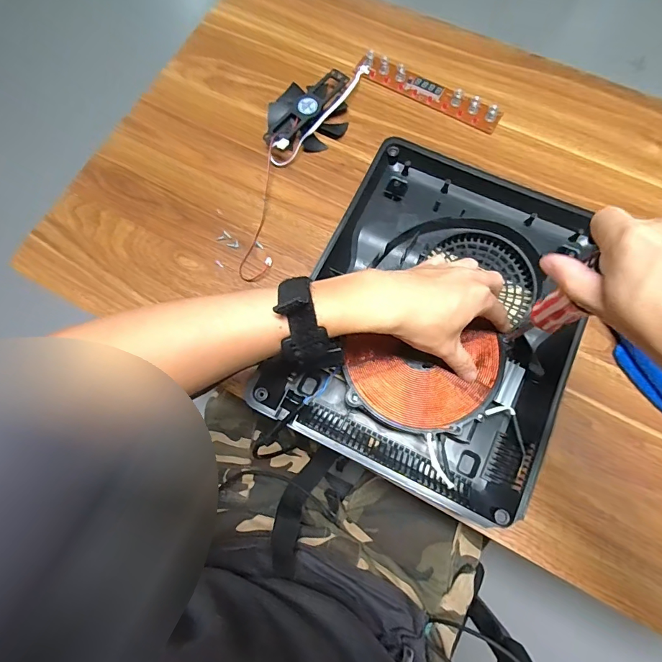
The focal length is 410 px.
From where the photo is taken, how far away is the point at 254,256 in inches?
19.66

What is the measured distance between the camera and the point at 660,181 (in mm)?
515

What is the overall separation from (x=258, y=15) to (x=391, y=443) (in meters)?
0.61

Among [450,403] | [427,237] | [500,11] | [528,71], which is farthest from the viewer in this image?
[500,11]

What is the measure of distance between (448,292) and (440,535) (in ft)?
1.27

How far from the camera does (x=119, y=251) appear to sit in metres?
0.51

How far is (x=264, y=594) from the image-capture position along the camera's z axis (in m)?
0.40

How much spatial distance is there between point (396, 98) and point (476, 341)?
0.36m

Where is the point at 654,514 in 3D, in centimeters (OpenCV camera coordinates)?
(32.1, 18.3, 41.1)

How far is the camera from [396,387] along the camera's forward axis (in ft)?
1.32

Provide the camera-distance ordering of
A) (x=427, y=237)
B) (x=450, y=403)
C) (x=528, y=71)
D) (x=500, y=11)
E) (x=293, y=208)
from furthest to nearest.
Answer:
(x=500, y=11)
(x=528, y=71)
(x=293, y=208)
(x=427, y=237)
(x=450, y=403)

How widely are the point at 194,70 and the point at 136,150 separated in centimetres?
15.6

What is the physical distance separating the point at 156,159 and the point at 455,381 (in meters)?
0.47

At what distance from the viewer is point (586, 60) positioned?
200.3 cm

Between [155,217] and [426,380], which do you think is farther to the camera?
[155,217]

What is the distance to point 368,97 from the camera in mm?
558

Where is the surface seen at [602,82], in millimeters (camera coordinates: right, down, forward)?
(375, -343, 572)

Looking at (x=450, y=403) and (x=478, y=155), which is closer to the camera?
(x=450, y=403)

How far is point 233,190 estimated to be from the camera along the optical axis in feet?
1.73

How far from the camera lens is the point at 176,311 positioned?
0.28 meters

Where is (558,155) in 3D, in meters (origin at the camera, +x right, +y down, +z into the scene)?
(0.292, -0.226, 0.533)

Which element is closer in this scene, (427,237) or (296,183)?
(427,237)

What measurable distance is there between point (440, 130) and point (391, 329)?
1.201ft
